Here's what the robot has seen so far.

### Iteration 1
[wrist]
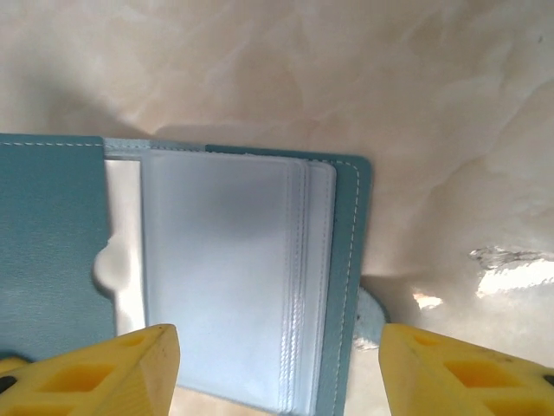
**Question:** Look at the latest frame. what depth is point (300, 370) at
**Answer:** 136 millimetres


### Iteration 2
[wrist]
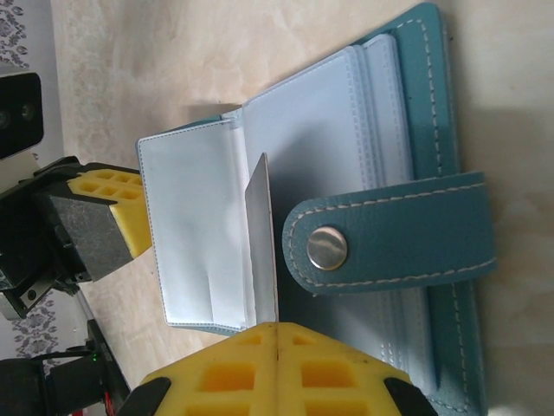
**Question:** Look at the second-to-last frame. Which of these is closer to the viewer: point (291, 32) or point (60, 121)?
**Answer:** point (291, 32)

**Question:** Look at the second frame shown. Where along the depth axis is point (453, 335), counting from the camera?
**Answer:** 84 millimetres

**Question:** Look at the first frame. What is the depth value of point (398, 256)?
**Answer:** 111 millimetres

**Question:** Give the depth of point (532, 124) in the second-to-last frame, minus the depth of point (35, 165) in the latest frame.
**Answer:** -131 millimetres

